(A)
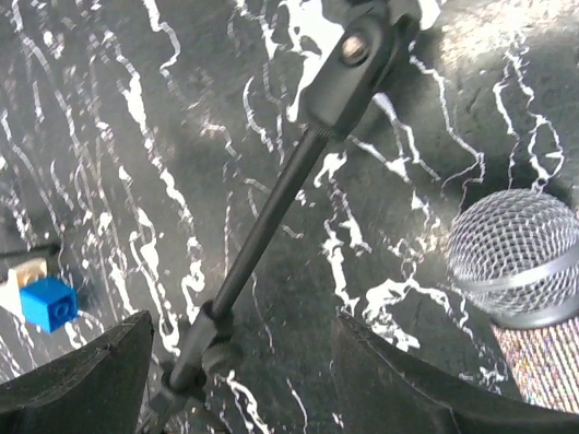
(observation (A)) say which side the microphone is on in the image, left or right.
right
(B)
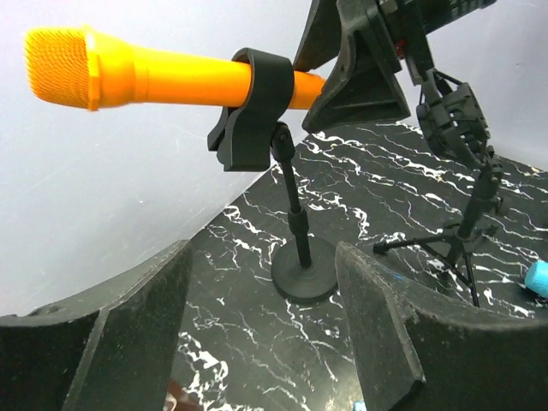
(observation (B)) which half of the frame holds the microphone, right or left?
left
